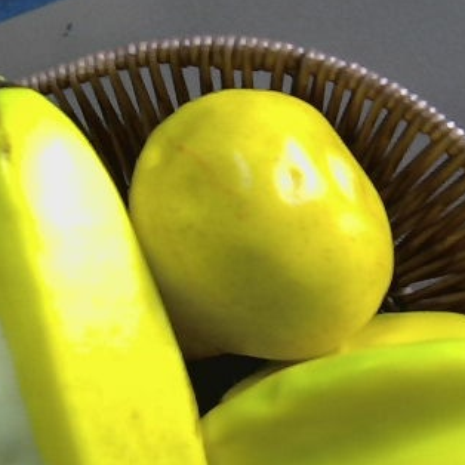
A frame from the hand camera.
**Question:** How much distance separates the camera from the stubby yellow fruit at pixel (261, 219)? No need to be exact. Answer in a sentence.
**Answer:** Relative to the camera, the stubby yellow fruit at pixel (261, 219) sits at a depth of 16 cm.

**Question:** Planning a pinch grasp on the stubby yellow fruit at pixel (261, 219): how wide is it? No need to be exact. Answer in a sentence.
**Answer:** The real-world width of the stubby yellow fruit at pixel (261, 219) is close to 6 cm.

